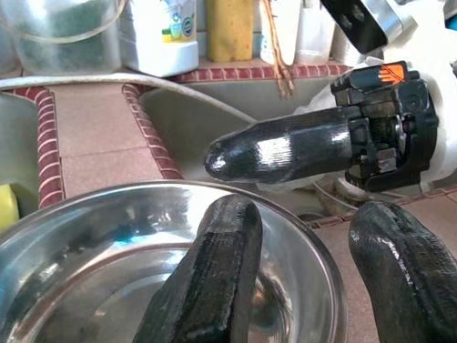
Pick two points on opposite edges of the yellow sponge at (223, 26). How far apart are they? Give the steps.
Physical size ≈ 6.5 cm
Edges: (207, 26), (252, 26)
Size in pixels = 252 - 207 = 45 px
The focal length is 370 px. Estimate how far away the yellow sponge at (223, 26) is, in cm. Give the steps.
Distance from the camera = focal length × physical size / size in pixels = 370 × 6.5 / 45 = 53.4 cm
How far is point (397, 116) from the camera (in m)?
0.166
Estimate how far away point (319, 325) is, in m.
0.142
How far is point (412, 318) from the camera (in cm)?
6.4
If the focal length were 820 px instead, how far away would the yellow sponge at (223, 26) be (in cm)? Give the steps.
Distance from the camera = focal length × physical size / size in pixels = 820 × 6.5 / 45 = 118.4 cm
